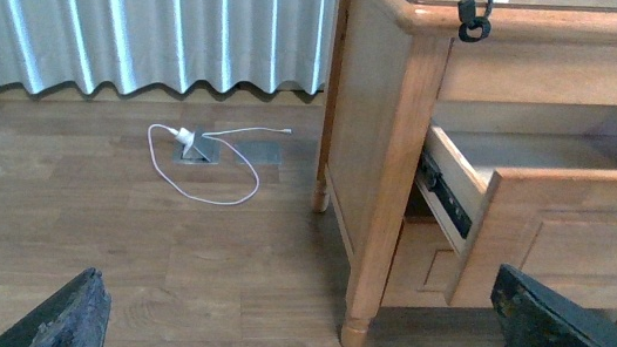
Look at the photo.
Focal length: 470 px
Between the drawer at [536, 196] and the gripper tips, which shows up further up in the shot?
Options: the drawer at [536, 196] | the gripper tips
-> the drawer at [536, 196]
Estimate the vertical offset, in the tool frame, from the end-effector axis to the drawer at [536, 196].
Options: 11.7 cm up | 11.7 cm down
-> 11.7 cm down
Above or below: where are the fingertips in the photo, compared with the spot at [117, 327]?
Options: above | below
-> above
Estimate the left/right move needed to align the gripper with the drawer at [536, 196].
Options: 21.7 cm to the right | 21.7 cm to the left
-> 21.7 cm to the right
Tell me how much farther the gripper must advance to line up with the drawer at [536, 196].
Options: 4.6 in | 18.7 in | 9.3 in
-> 9.3 in
